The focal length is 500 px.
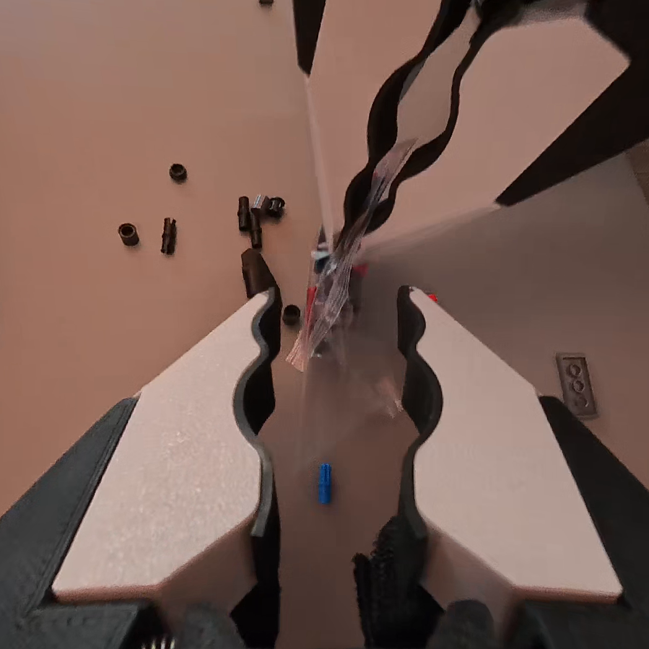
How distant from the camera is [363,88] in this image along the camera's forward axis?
0.121 m

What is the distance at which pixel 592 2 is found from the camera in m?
0.093

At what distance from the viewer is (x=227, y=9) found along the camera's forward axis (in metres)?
0.278

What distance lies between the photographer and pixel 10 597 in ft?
0.201

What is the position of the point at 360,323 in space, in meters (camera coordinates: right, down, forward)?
(0.018, 0.000, 0.235)

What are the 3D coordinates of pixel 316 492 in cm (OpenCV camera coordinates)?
(-0.3, 7.1, 20.6)

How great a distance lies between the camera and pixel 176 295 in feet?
0.733

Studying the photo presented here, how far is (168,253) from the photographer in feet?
0.750

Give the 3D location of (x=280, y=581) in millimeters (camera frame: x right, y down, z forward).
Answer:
(-17, 102, 193)

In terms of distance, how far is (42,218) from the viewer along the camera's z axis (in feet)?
0.734

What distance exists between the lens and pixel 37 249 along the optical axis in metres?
0.219

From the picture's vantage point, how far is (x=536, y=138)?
0.109 metres
